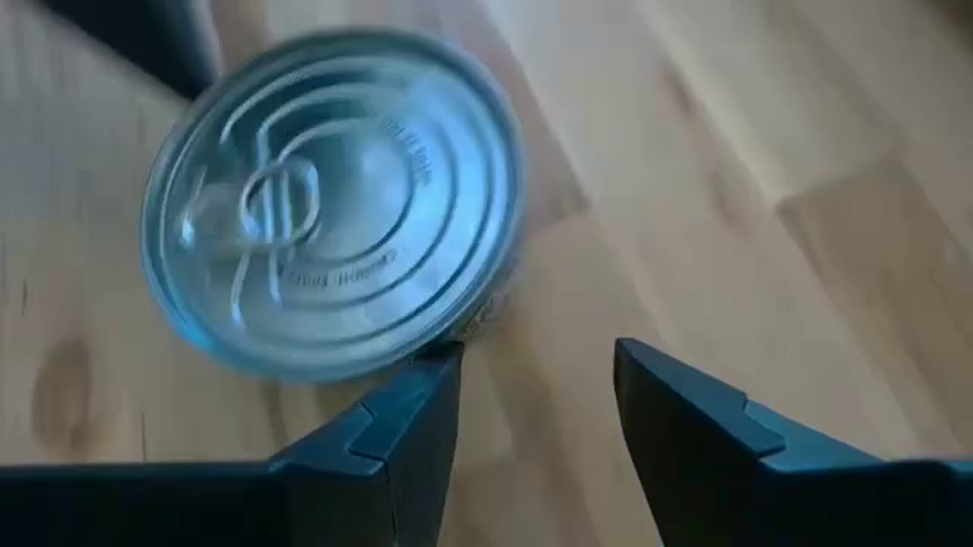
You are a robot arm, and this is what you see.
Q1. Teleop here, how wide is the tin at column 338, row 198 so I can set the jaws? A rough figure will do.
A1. The width across the tin at column 338, row 198 works out to 9 cm.

